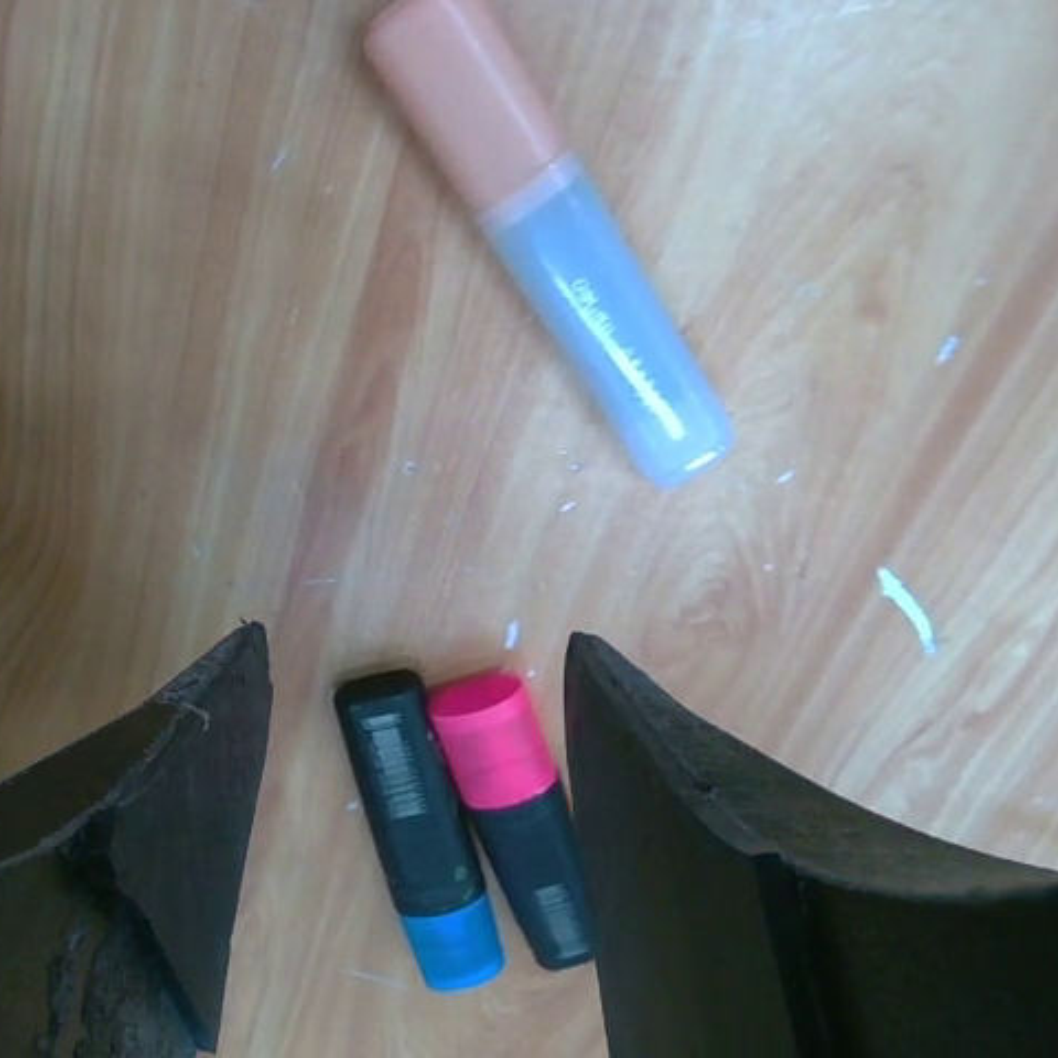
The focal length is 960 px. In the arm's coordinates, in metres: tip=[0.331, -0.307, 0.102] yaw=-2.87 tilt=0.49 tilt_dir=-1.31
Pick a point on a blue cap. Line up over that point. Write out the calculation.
Blue cap: at (450, 937)
Where the gripper would land: (414, 469)
Gap right in the picture ≈ 0.013 m
Gap up in the picture ≈ -0.137 m
Picture right, in the arm's axes = (cos(yaw), sin(yaw)) = (cos(-2.87), sin(-2.87)) = (-0.963, -0.268)
Picture up, in the arm's axes = (-sin(yaw), cos(yaw)) = (0.268, -0.963)
Move = gap right * picture right + gap up * picture up = 0.013 * (-0.963, -0.268) + (-0.137) * (0.268, -0.963) = (-0.049, 0.128) m
New position = tip + move = (0.331, -0.307) + (-0.049, 0.128) = (0.282, -0.179) m
Distance to move = sqrt((-0.049)^2 + 0.128^2) = 0.137 m
Lined up to begin with (within 0.02 m)? 0.137 >= 0.02, so no
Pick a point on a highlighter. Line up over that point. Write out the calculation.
Highlighter: at (437, 45)
Where the gripper would land: (414, 469)
Gap right in the picture ≈ 0.003 m
Gap up in the picture ≈ 0.090 m
Picture right, in the arm's axes = (cos(yaw), sin(yaw)) = (cos(-2.87), sin(-2.87)) = (-0.963, -0.268)
Picture up, in the arm's axes = (-sin(yaw), cos(yaw)) = (0.268, -0.963)
Move = gap right * picture right + gap up * picture up = 0.003 * (-0.963, -0.268) + 0.090 * (0.268, -0.963) = (0.021, -0.087) m
New position = tip + move = (0.331, -0.307) + (0.021, -0.087) = (0.352, -0.394) m
Distance to move = sqrt(0.021^2 + (-0.087)^2) = 0.089 m
Lined up to begin with (within 0.02 m)? 0.089 >= 0.02, so no
